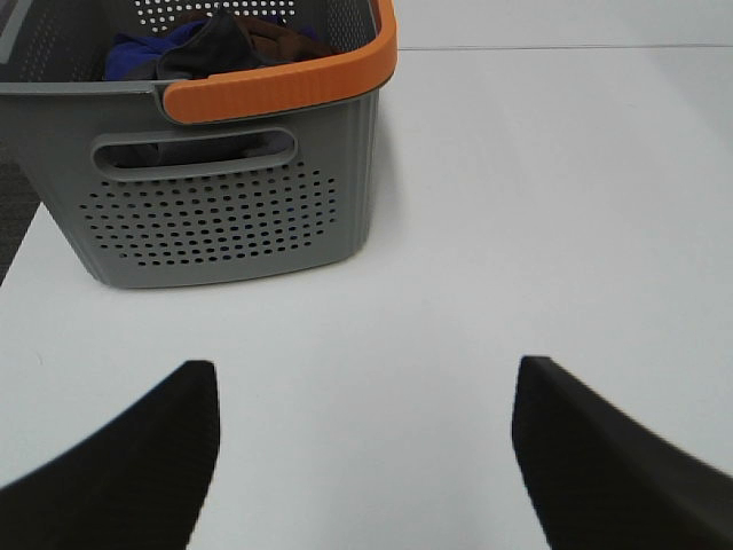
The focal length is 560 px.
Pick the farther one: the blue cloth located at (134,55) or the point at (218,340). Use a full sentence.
Between the point at (218,340) and the blue cloth located at (134,55), the one that lies farther from the camera is the blue cloth located at (134,55).

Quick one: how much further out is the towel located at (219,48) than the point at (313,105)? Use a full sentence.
The towel located at (219,48) sits deeper in the scene than the point at (313,105), by 188 mm.

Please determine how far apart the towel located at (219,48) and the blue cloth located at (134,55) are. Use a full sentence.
Between the towel located at (219,48) and the blue cloth located at (134,55), the distance is 87 mm.

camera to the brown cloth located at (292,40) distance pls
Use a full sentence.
Measured from the camera, the brown cloth located at (292,40) is 555 mm away.

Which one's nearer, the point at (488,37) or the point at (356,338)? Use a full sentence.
Of the two, the point at (488,37) and the point at (356,338), the one nearest the camera is the point at (356,338).

